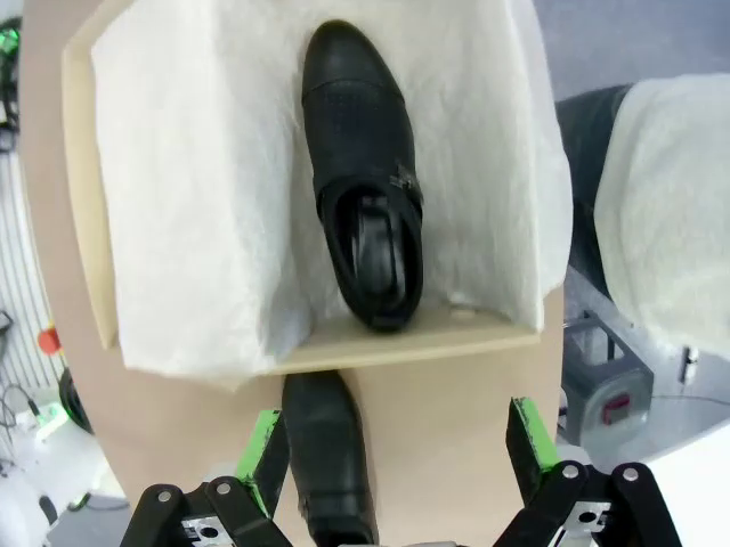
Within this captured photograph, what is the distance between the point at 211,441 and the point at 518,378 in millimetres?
351

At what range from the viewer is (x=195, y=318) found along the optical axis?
11.90 inches

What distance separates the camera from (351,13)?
0.32 meters

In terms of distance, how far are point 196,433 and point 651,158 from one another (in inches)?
22.88

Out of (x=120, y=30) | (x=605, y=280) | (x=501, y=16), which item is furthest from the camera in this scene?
(x=605, y=280)

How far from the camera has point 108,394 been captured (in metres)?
0.45

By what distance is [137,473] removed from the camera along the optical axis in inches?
18.69

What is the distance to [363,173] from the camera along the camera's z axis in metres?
0.28

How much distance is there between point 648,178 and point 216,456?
1.868ft

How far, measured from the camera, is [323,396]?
0.39m

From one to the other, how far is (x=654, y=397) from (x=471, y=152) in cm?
163.0

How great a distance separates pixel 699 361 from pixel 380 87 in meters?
1.82

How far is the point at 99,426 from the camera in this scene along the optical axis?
460 mm

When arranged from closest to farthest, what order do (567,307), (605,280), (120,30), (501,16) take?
1. (501,16)
2. (120,30)
3. (605,280)
4. (567,307)

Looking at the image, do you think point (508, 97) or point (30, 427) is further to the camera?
point (30, 427)

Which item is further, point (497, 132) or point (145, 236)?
point (145, 236)

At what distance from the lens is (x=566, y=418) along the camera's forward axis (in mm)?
1057

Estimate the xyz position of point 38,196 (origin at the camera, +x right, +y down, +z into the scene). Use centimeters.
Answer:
(-38.3, -10.9, 39.5)

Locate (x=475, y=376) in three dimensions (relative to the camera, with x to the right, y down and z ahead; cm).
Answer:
(12.3, 9.1, 40.2)

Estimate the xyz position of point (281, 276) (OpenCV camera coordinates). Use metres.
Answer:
(-0.055, -0.008, 0.313)

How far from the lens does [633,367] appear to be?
931 mm

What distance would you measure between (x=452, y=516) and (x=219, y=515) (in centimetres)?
45.8

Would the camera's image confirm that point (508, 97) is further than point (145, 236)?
No
